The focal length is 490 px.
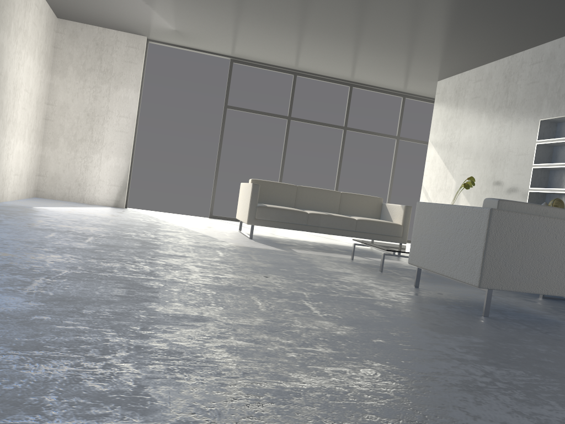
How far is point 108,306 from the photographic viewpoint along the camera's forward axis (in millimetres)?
1835

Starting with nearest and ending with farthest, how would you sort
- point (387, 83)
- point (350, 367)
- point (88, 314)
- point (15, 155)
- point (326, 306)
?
point (350, 367) → point (88, 314) → point (326, 306) → point (15, 155) → point (387, 83)

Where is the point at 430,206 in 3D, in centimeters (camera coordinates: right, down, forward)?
(97, -4, 322)

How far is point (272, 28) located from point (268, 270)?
12.3 feet

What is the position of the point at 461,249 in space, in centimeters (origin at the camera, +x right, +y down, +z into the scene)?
(104, 22, 284)

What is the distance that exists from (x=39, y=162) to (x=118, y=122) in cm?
121

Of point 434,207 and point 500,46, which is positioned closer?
point 434,207

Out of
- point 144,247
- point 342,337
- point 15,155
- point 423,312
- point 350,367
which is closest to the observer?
point 350,367

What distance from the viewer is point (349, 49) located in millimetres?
6358

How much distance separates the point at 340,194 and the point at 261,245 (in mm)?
1682

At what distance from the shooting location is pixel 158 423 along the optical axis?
3.32ft

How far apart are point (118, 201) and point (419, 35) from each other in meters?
4.62

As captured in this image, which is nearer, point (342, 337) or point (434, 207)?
point (342, 337)

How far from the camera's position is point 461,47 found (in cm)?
568

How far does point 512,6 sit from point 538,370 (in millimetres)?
3798

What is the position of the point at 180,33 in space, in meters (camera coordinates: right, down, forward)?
(-1.39, -2.43, 6.69)

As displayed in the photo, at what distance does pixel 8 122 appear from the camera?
208 inches

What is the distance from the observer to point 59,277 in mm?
2199

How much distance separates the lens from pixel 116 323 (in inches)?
64.8

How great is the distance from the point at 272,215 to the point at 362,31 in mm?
2383

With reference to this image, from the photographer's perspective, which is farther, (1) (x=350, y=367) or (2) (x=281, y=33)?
(2) (x=281, y=33)

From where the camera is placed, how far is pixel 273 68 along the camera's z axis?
7682 millimetres

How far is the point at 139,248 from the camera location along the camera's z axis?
343 centimetres
